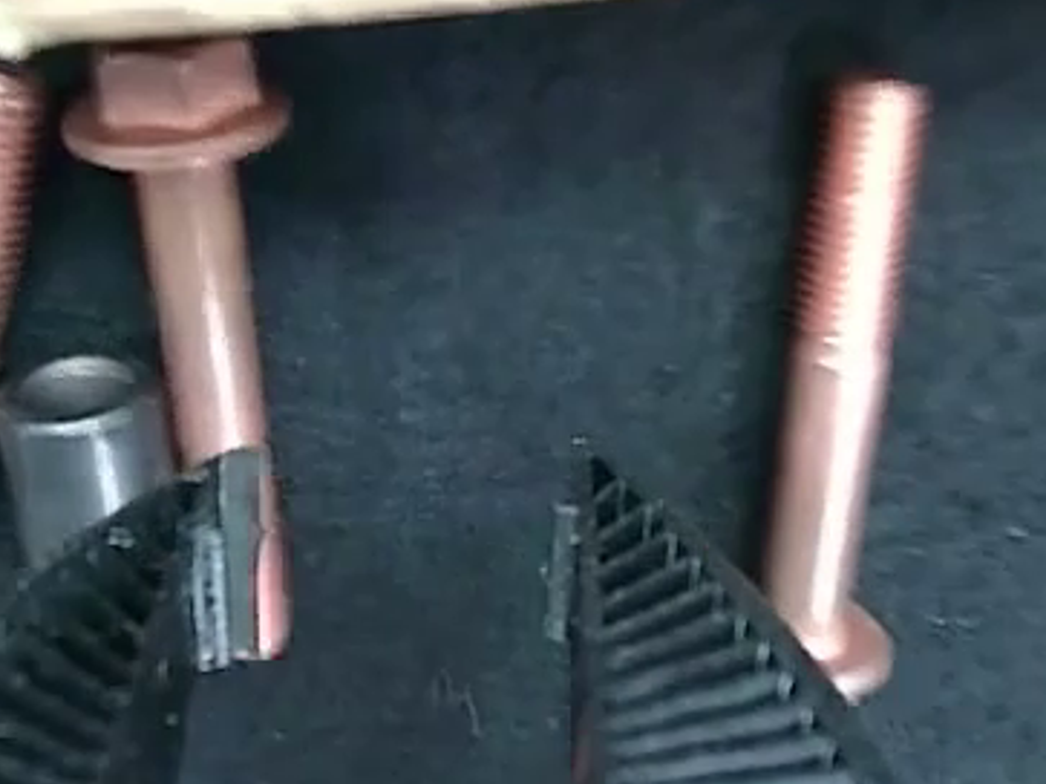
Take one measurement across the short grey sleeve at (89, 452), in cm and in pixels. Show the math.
Physical size ≈ 1.8 cm
Endpoints: (3, 472), (166, 435)
Size in the image = √((166 − 3)² + (472 − 435)²) = 167 px
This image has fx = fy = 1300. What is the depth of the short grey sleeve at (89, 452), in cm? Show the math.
Depth = focal length × physical size ÷ size in the image = 1300 × 1.8 ÷ 167 = 14.0 cm
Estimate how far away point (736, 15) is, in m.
0.139
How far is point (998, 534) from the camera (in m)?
0.155
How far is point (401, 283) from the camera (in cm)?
14.6
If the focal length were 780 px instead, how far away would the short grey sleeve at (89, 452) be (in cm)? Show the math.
Depth = focal length × physical size ÷ size in the image = 780 × 1.8 ÷ 167 = 8.4 cm
